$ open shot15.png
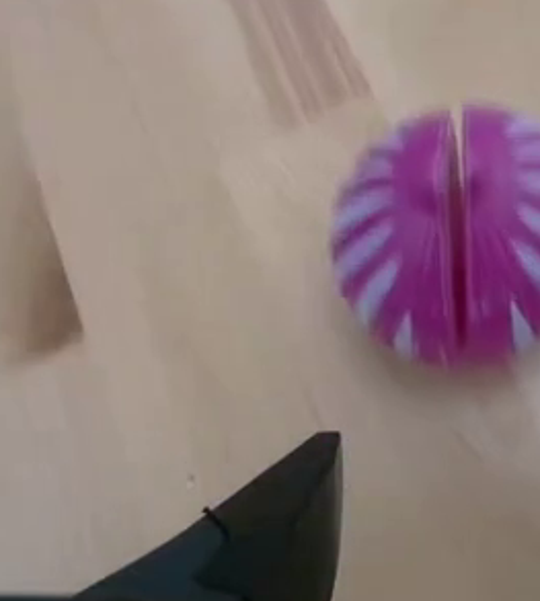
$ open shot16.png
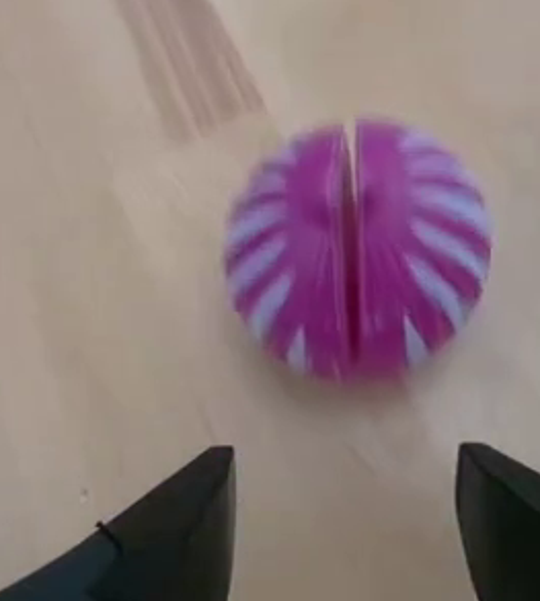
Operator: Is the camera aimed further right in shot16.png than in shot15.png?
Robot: yes
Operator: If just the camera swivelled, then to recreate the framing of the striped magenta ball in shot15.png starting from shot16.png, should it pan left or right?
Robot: left
